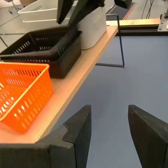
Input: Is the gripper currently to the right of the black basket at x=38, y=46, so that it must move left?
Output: Yes.
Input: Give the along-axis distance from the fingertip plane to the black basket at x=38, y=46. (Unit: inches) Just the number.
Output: 12.0
